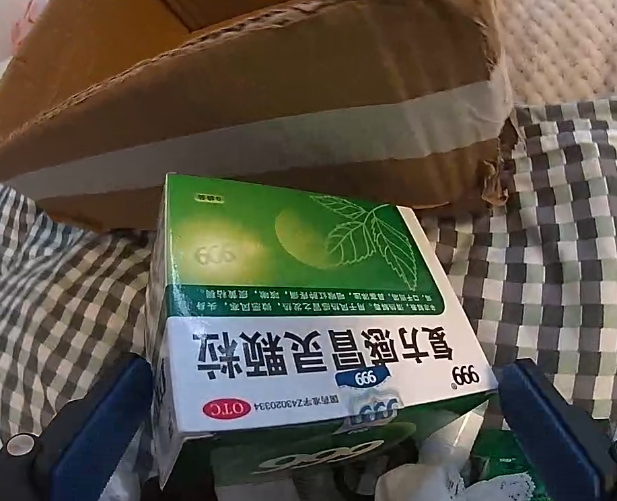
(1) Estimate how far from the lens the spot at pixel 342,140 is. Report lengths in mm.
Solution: 129 mm from the camera.
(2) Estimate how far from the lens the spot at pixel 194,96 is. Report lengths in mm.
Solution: 114 mm from the camera.
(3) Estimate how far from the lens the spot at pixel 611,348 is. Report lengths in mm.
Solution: 133 mm from the camera.
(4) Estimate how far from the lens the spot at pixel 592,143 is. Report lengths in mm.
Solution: 161 mm from the camera.
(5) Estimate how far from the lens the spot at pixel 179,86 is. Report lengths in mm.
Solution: 110 mm from the camera.
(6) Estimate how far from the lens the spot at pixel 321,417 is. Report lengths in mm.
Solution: 82 mm from the camera.
